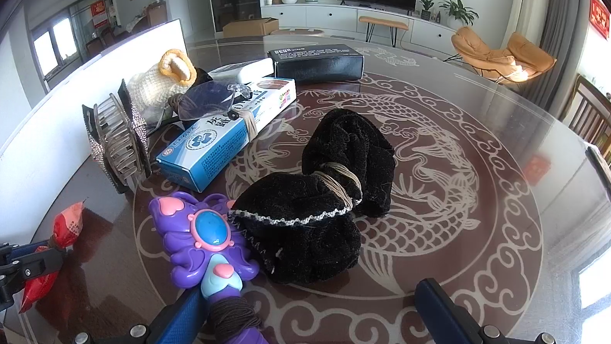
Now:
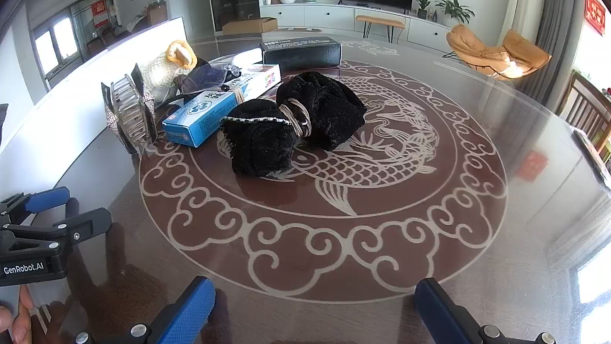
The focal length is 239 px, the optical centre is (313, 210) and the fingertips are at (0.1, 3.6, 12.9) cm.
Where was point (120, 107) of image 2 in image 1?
[107, 134]
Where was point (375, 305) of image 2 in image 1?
out of view
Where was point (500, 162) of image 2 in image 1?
[534, 202]
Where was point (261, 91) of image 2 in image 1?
[274, 113]
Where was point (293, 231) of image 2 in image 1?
[333, 318]
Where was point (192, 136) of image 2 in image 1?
[194, 179]
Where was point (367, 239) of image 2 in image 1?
[416, 322]
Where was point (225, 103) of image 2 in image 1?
[233, 133]
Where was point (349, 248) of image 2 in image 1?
[396, 336]
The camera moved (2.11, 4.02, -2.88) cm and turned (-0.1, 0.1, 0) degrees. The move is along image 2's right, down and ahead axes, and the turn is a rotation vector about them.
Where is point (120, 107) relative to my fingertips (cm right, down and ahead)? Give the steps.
Match in image 1: (107, 134)
Lens distortion: too large to triangulate
Depth: about 15.7 cm
Right of the camera: about -18.7 cm
Down from the camera: about -10.0 cm
Offset = (right, down, depth) - fingertips = (-18.7, -10.0, 15.7) - (0.1, 3.6, 12.9) = (-18.8, -13.6, 2.8) cm
Between the fingers? no
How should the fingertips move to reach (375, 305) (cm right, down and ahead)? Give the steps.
Match in image 1: out of view, so can't triangulate
Depth: about 10.9 cm
Right of the camera: about 3.1 cm
Down from the camera: about 4.7 cm
Offset = (right, down, depth) - fingertips = (3.1, 4.7, 10.9) - (0.1, 3.6, 12.9) = (3.0, 1.1, -2.0) cm
Between the fingers? maybe
